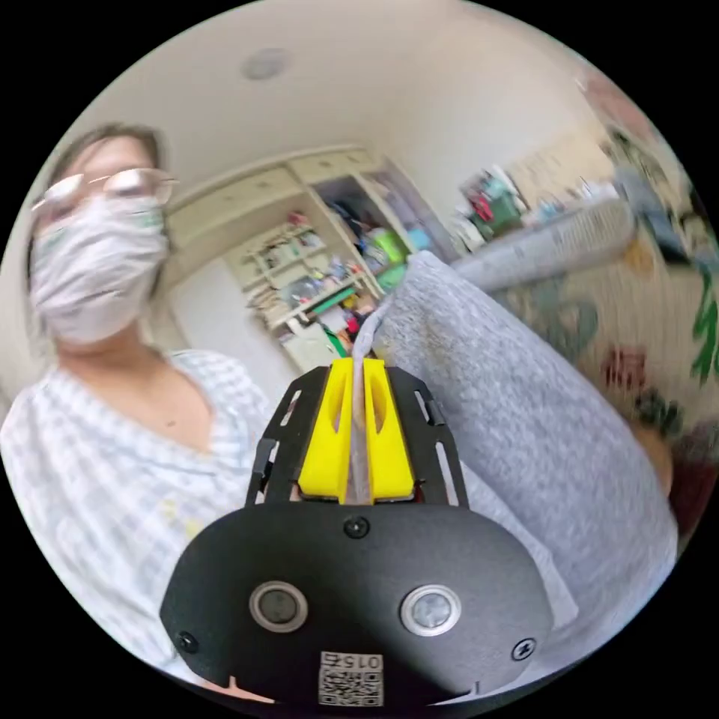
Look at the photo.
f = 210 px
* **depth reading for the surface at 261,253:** 255 cm
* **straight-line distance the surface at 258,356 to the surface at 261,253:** 144 cm
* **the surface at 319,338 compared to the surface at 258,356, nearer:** the surface at 319,338
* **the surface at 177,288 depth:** 227 cm
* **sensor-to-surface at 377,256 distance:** 249 cm
